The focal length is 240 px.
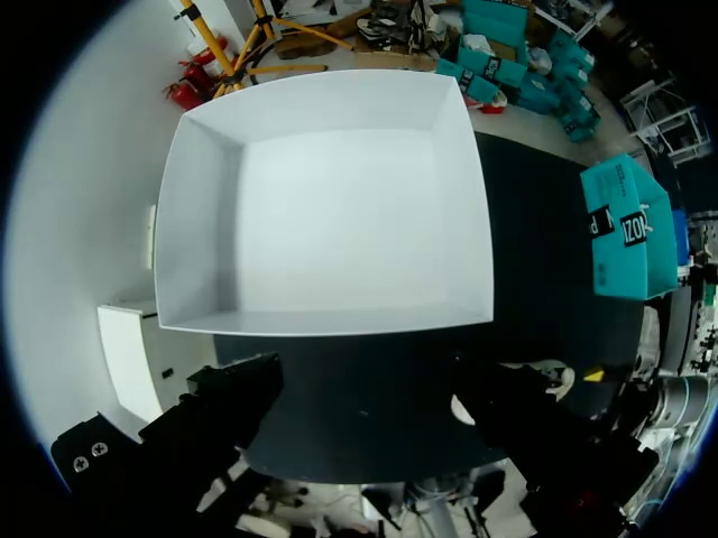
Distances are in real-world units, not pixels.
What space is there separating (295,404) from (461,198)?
0.399 metres

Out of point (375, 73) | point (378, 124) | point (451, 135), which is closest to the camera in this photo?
point (375, 73)

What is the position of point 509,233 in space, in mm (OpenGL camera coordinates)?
(247, 71, -347)

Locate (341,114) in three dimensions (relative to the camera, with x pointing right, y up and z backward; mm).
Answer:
(-35, 240, -294)

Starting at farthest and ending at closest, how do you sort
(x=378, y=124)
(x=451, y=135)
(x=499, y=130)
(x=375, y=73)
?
(x=499, y=130), (x=378, y=124), (x=451, y=135), (x=375, y=73)

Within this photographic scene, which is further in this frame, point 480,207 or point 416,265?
point 416,265

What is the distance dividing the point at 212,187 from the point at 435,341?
44.2 cm

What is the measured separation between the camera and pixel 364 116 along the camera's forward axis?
0.985 ft

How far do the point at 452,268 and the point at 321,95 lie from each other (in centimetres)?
29.5

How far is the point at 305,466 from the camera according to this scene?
353 mm

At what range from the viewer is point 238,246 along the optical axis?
34.2 cm

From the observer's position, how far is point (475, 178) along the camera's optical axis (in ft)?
0.706

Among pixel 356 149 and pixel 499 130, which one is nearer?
pixel 356 149

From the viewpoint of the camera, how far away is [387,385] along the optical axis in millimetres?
349

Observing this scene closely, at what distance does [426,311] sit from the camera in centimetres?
29.9

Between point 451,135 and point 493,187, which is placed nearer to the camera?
point 451,135

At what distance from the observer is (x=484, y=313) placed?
21.9 cm

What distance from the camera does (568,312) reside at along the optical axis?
1.140 ft

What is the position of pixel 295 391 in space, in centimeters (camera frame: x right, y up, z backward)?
(-11.6, -19.3, -34.8)

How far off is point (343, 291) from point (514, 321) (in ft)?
0.968

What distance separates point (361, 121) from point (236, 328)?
34.1cm

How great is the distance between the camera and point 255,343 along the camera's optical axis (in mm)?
348

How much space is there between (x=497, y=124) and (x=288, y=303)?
2.686 ft
